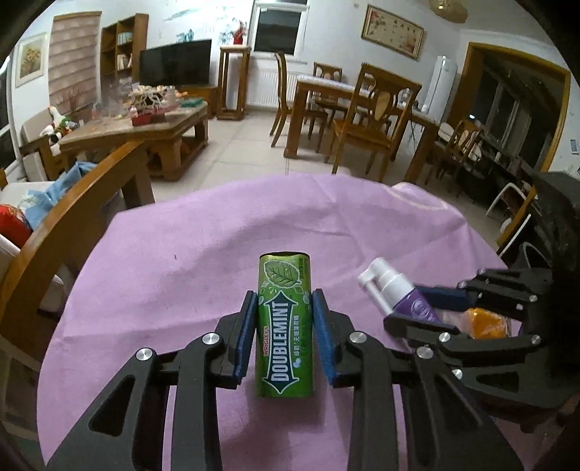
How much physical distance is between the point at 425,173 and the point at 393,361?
316.1 centimetres

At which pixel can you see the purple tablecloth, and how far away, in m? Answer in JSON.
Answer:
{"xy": [199, 254], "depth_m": 0.161}

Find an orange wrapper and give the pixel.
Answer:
[486, 322]

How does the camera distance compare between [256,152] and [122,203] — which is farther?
[256,152]

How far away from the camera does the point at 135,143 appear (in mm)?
725

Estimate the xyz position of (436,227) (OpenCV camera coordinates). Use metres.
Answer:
(0.184, -0.019, 0.227)

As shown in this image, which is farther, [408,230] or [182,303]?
[408,230]

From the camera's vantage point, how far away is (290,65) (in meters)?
2.569

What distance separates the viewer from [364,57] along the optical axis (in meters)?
2.347

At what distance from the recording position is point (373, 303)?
0.152 m

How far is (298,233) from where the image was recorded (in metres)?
0.191

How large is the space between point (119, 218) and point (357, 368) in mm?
219

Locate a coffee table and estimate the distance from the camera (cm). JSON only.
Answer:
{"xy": [145, 130], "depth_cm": 117.2}

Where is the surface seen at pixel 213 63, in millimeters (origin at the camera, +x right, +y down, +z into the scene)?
(-990, -2517, 2268)

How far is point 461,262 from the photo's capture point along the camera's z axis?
19.8 centimetres

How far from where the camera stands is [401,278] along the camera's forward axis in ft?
0.449

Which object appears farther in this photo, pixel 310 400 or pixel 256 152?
pixel 256 152

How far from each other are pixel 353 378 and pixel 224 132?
2.718 metres

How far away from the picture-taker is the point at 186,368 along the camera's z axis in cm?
6.2

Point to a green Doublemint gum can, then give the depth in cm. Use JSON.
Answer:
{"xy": [285, 326], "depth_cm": 10.2}

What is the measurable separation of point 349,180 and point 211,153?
199.1 centimetres
